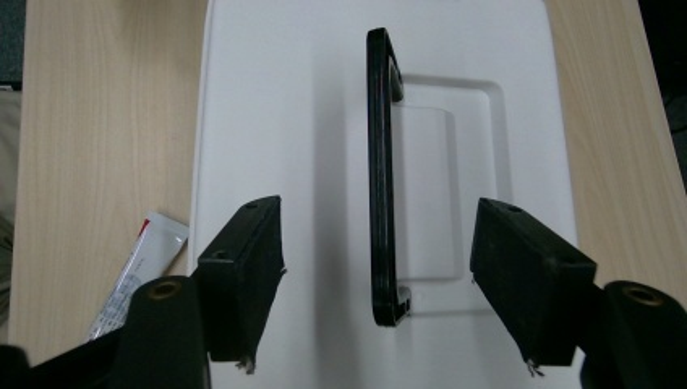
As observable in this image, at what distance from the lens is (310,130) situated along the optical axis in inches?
6.08

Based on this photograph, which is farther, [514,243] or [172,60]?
[172,60]

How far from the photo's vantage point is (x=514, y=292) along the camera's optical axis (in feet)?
0.263

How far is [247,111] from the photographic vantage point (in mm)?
152

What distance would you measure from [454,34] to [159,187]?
0.239 meters

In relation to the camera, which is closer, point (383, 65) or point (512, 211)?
point (512, 211)

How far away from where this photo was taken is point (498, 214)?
88 mm

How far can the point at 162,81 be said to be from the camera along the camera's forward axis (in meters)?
0.297

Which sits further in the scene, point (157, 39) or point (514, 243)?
point (157, 39)

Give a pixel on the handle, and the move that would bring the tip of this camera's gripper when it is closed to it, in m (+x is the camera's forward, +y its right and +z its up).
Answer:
(378, 162), offset (0.009, 0.003, 0.017)

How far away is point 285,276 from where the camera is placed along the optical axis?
143 millimetres

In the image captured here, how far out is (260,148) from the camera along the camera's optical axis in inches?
5.90

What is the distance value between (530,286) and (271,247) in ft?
0.193

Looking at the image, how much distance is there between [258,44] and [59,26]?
0.812 feet

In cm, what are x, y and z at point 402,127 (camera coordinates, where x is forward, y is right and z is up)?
(16.5, 2.8, 3.1)

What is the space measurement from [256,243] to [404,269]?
0.301 feet

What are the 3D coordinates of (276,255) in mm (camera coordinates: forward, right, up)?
(91, -17, -16)

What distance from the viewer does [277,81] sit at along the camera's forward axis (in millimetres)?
156
